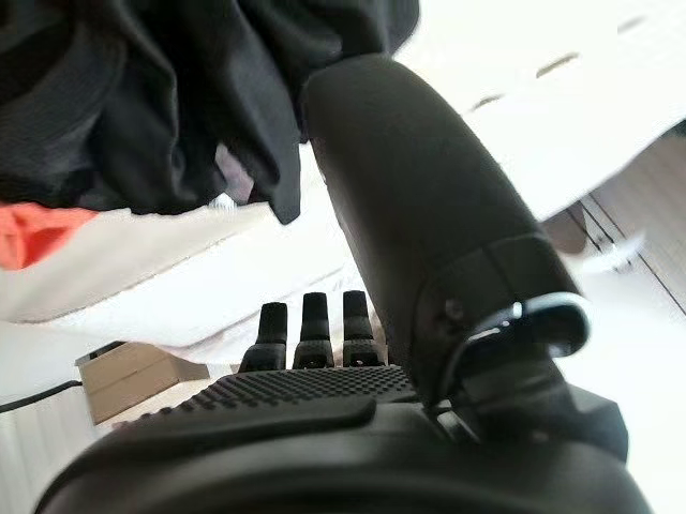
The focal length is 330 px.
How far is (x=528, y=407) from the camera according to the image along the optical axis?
47 millimetres

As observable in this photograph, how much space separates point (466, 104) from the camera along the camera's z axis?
16.69 inches

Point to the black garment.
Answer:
(139, 108)
